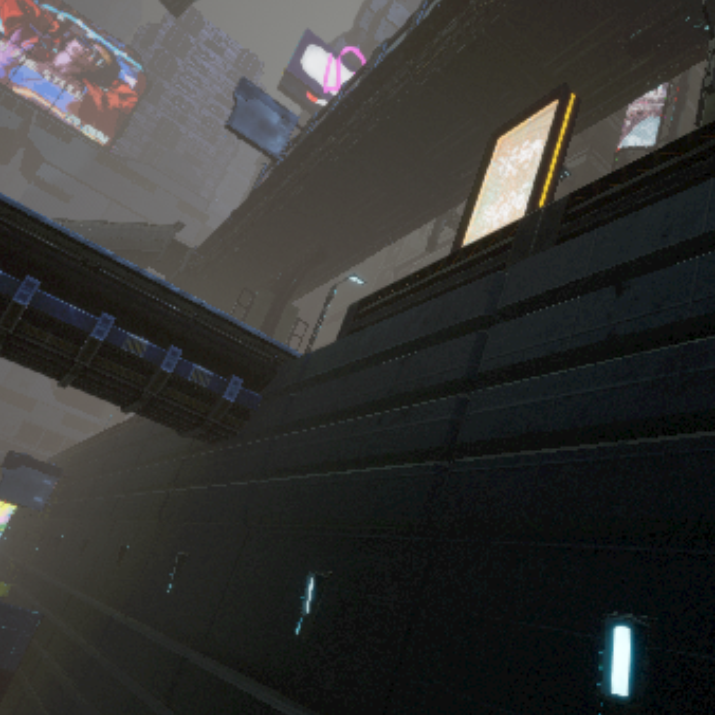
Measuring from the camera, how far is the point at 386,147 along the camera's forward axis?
83.2 ft

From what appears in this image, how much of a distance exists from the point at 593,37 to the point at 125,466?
801 inches

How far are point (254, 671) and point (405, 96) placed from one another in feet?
60.9

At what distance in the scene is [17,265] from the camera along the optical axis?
45.0ft

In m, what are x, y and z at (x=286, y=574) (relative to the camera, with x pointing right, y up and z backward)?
(-1.03, -3.39, -10.65)

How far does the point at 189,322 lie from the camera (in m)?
14.6

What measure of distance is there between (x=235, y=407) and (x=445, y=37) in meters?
12.9

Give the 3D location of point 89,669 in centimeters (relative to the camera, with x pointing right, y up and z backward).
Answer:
(-609, -735, -1677)

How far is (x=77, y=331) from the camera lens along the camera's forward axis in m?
14.1

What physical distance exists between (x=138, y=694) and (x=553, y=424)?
10.4 metres

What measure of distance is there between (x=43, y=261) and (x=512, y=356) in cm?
958

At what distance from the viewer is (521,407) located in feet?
23.5

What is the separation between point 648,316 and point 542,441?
163cm

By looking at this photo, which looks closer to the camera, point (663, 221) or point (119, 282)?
point (663, 221)

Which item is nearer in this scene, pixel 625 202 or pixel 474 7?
pixel 625 202

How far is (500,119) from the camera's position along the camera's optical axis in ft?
72.1

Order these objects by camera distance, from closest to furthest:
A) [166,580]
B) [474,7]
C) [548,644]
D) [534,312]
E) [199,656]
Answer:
[548,644], [534,312], [199,656], [166,580], [474,7]

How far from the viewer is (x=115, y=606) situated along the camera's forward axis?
19139 millimetres

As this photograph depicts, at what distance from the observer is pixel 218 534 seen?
1421 centimetres

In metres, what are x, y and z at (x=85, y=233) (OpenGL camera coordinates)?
(-13.85, 6.34, -39.46)

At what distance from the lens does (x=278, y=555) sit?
37.0ft

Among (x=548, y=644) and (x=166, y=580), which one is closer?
(x=548, y=644)

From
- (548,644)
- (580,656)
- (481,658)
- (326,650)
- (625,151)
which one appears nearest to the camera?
(580,656)
